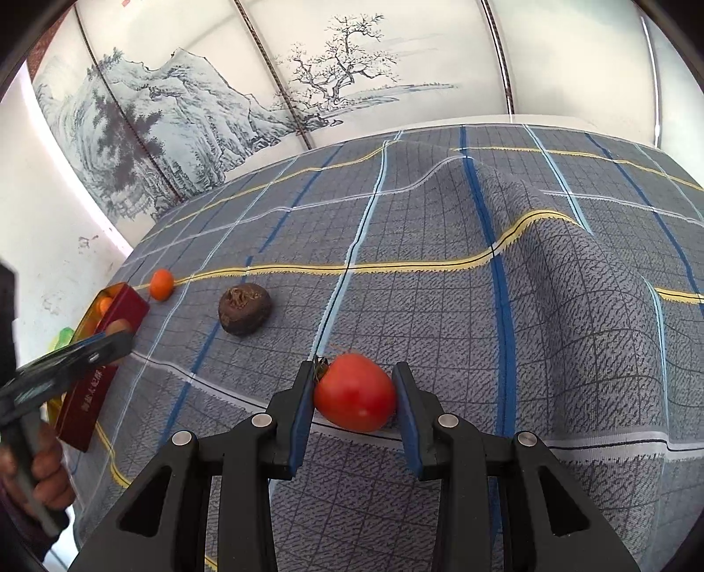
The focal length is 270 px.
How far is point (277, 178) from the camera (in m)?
0.412
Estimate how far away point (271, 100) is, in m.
0.507
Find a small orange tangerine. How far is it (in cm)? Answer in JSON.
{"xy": [161, 284], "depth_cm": 26.6}
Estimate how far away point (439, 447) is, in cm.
6.9
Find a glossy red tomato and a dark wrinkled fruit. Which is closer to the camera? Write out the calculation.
Glossy red tomato: pixel (355, 393), depth ~ 9.8 cm
Dark wrinkled fruit: pixel (245, 309), depth ~ 17.5 cm
Depths: 9.8 < 17.5
Closer to the camera: glossy red tomato
